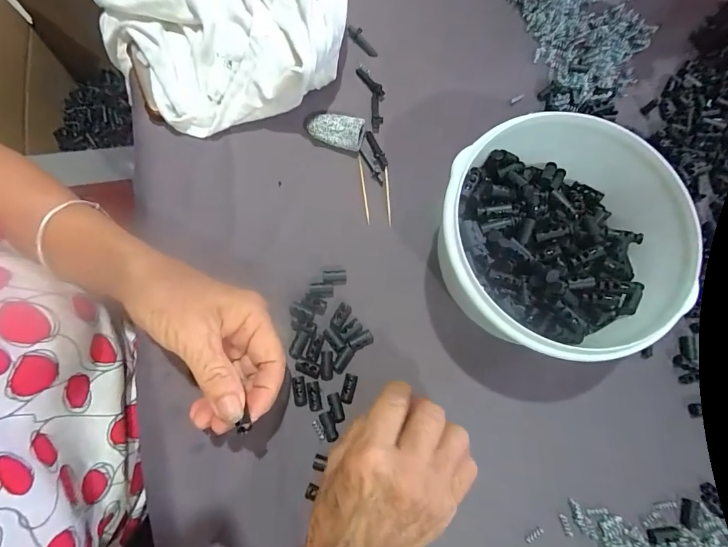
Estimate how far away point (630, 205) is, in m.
0.239
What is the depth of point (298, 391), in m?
0.276
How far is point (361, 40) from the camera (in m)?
0.352
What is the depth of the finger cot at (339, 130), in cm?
32.4
